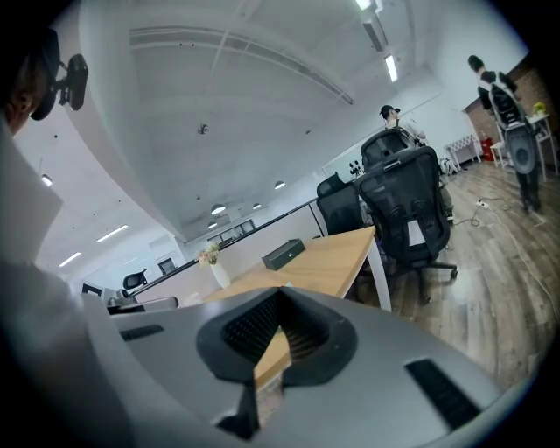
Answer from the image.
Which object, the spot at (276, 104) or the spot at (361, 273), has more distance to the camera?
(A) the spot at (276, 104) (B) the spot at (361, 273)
(A)
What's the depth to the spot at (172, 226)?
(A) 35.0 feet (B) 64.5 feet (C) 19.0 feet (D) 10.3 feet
(D)
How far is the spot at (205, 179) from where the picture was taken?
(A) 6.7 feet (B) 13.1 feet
(B)
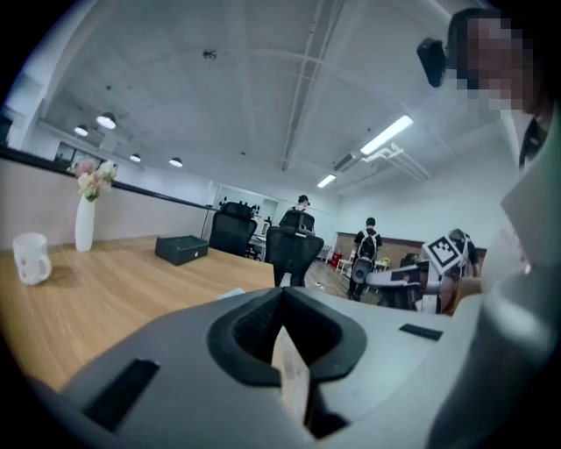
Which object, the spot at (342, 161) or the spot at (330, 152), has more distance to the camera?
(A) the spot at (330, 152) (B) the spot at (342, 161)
(A)
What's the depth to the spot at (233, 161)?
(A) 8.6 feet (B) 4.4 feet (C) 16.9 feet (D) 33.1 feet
(C)
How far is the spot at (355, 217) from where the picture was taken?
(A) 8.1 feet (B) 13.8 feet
(B)
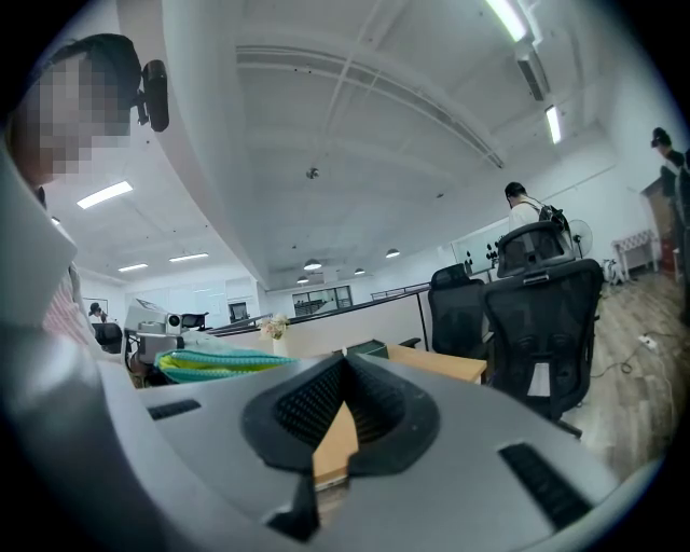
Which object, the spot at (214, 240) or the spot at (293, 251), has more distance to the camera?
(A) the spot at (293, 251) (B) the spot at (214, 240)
(A)
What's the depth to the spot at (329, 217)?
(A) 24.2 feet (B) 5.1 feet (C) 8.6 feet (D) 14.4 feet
(D)
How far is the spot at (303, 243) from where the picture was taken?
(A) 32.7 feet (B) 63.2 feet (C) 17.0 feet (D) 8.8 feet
(C)
